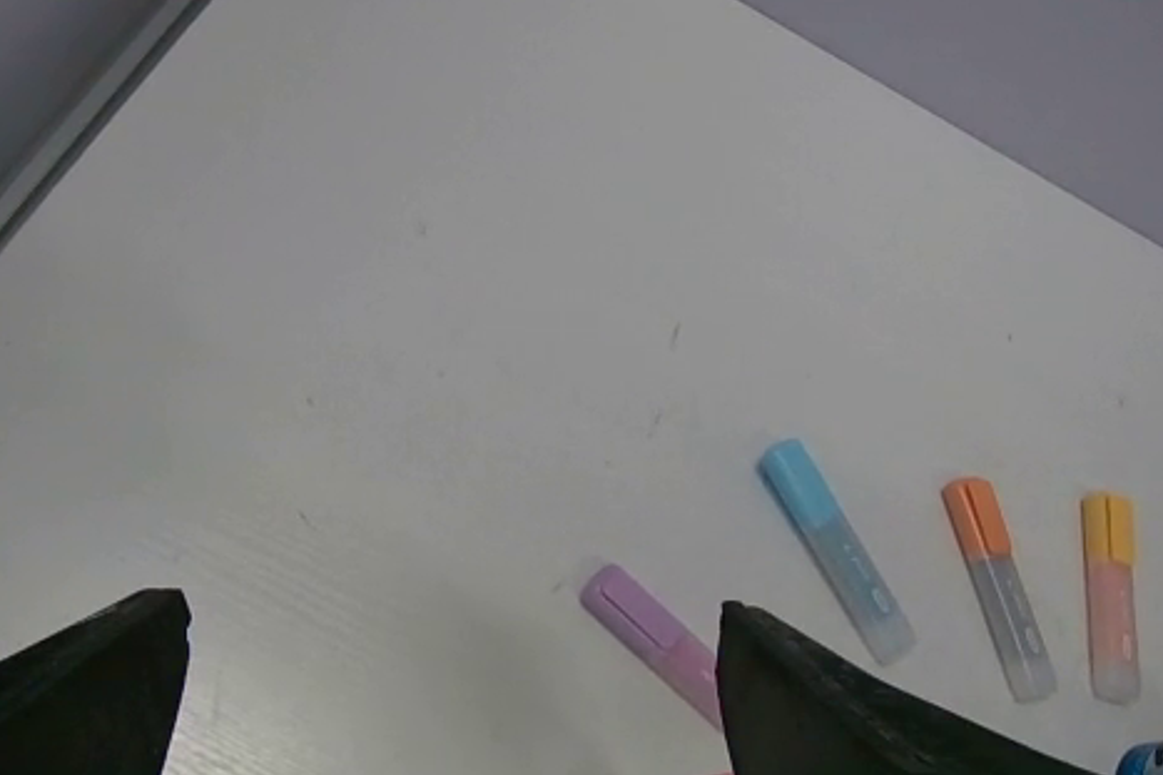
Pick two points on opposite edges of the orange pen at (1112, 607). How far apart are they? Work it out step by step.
Actual size: about 11.5 cm
Edges: (1106, 493), (1118, 702)
Size in the image = sqrt((1118 - 1106)^2 + (702 - 493)^2) = 209 px
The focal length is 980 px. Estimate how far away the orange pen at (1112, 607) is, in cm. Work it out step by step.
Depth = focal length * actual size / size in the image = 980 * 11.5 / 209 = 53.9 cm
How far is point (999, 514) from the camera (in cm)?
51.0
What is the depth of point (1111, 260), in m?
0.631
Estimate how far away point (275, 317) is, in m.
0.454
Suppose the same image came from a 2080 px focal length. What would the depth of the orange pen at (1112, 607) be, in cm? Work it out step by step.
Depth = focal length * actual size / size in the image = 2080 * 11.5 / 209 = 114.4 cm
